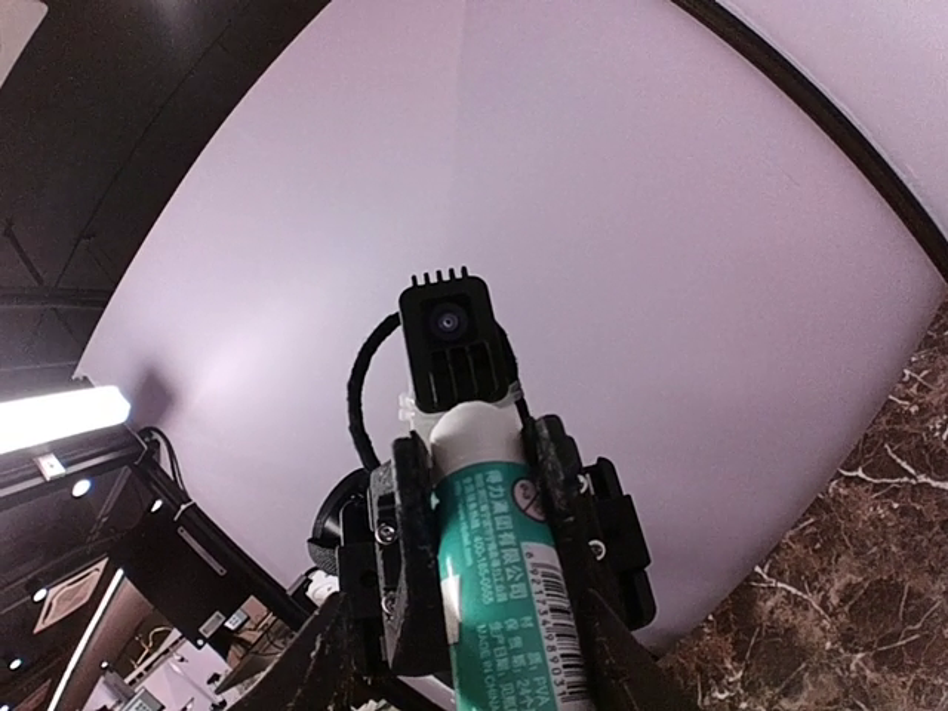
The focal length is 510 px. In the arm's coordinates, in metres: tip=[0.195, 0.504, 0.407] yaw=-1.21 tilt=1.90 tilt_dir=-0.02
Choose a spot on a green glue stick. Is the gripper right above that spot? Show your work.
Green glue stick: pixel (502, 571)
Going straight down, the gripper lands at: (461, 614)
Gap right in the image ≈ 0.015 m
Gap up in the image ≈ -0.012 m, after correcting for the viewing angle (in raw pixels, the point is above the landing spot)
Image right, in the arm's axes = (cos(yaw), sin(yaw)) = (cos(-1.21), sin(-1.21)) = (0.353, -0.936)
Image up, in the arm's axes = (-sin(yaw), cos(yaw)) = (0.936, 0.353)
Move = gap right × image right + gap up × image up = 0.015 × (0.353, -0.936) + (-0.012) × (0.936, 0.353) = (-0.006, -0.018) m
Target = tip + move = (0.195, 0.504) + (-0.006, -0.018) = (0.189, 0.486) m
Distance to move = √((-0.006)² + (-0.018)²) = 0.019 m
Lined up (within 0.02 m)? 0.019 < 0.02, so yes
